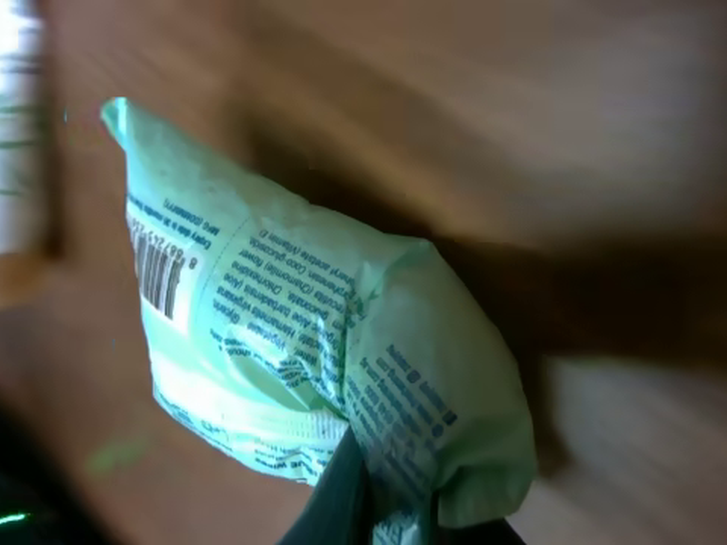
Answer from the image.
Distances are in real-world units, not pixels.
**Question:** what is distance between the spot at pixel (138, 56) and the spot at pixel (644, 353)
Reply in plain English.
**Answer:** About 0.148 meters apart.

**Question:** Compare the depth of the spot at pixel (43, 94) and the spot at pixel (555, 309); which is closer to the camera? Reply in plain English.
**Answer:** The closer one is the spot at pixel (555, 309).

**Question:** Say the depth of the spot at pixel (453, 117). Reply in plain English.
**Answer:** It's about 0.089 meters away.

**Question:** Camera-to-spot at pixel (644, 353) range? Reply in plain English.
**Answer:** Around 0.083 meters.

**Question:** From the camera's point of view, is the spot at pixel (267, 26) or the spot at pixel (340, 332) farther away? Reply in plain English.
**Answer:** the spot at pixel (267, 26)

